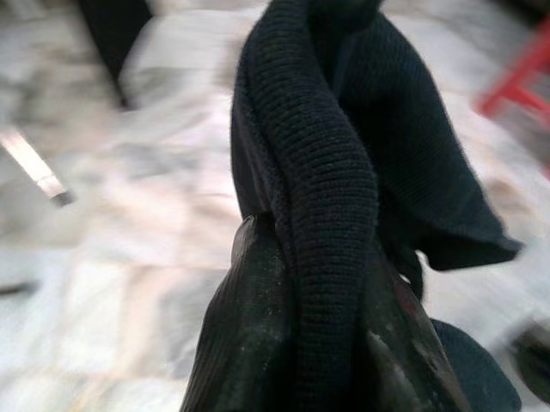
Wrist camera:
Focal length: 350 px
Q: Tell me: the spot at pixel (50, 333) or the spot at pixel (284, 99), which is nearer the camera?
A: For the spot at pixel (50, 333) versus the spot at pixel (284, 99), closer to the camera is the spot at pixel (284, 99).
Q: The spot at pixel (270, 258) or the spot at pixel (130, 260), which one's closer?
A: Between the spot at pixel (130, 260) and the spot at pixel (270, 258), the one more in the foreground is the spot at pixel (270, 258).
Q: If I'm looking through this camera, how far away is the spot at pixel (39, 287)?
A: The photo places the spot at pixel (39, 287) at a depth of 81.2 centimetres.
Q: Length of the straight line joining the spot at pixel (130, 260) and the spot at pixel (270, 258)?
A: A string stretched from the spot at pixel (130, 260) to the spot at pixel (270, 258) would measure 85.6 centimetres.
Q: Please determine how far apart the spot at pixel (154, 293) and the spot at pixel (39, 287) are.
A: In the real scene, the spot at pixel (154, 293) and the spot at pixel (39, 287) are separated by 27.0 centimetres, point to point.
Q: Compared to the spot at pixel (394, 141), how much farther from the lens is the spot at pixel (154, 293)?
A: The difference in camera distance, the spot at pixel (154, 293) minus the spot at pixel (394, 141), is 72.0 centimetres.
